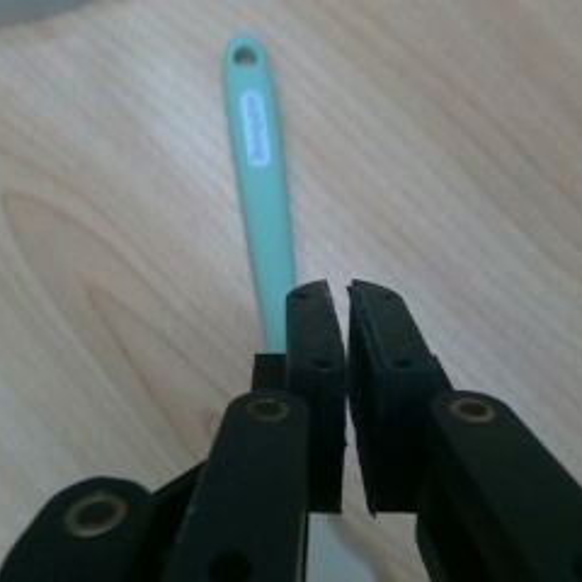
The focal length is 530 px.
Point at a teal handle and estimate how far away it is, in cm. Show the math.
Position in the image: (258, 153)
Endpoints: (240, 195), (285, 190)
Span in the image = √((285 − 240)² + (195 − 190)²) = 45 px
Real span ≈ 1.4 cm
Depth = focal length × real span ÷ span in the image = 530 × 1.4 ÷ 45 = 16.5 cm
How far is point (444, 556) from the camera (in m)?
0.066
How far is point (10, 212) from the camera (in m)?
0.154
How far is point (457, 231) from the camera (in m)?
0.163
